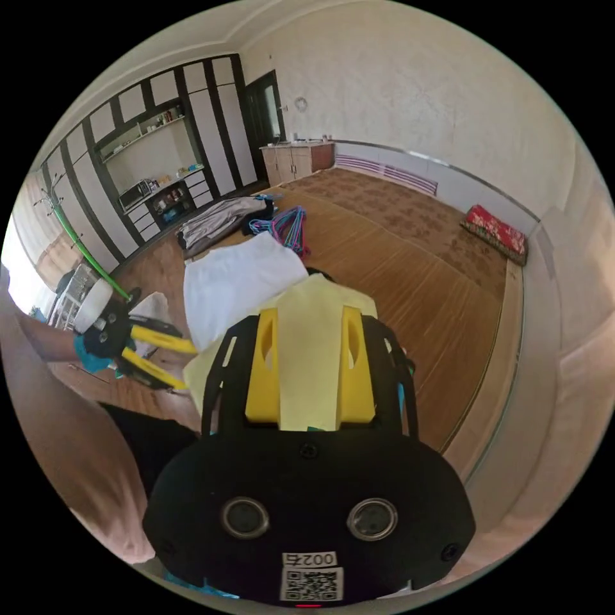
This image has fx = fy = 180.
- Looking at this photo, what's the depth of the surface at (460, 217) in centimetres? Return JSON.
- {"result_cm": 115.5}
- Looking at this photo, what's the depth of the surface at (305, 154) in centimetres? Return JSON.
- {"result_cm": 181.8}
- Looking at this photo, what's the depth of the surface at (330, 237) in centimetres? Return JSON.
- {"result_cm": 102.1}
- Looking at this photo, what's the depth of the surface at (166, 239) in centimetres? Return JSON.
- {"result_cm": 275.6}
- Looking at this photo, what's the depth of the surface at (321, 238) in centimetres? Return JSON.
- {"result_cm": 102.2}
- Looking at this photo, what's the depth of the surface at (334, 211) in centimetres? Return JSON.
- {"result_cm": 122.4}
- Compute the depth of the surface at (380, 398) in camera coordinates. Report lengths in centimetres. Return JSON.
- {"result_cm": 6.3}
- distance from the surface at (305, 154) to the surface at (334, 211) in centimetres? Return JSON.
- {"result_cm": 144.2}
